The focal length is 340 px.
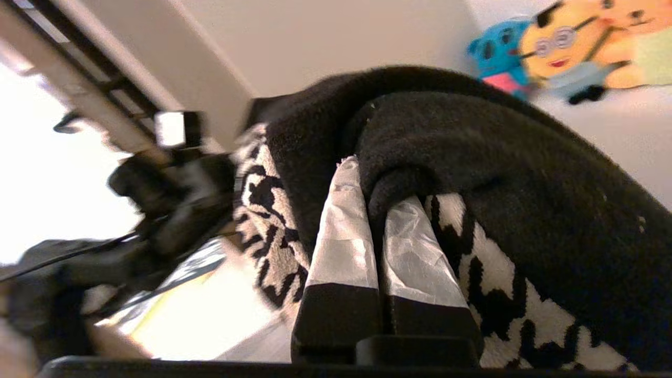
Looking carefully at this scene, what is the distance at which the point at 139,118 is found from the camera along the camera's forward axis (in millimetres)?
650

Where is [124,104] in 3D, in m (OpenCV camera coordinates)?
(-0.405, -0.162, 0.637)

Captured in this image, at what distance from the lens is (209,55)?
0.58 m

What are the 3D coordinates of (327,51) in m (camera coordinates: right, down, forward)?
(-0.018, -0.258, 0.625)

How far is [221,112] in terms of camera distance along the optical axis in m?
0.60

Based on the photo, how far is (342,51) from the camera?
2.075 ft

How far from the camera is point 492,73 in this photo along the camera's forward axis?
676 mm

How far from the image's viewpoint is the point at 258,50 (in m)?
0.59

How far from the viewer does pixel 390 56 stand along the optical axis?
2.192ft

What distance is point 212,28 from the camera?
56.5 centimetres

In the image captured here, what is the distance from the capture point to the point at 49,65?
1.917ft
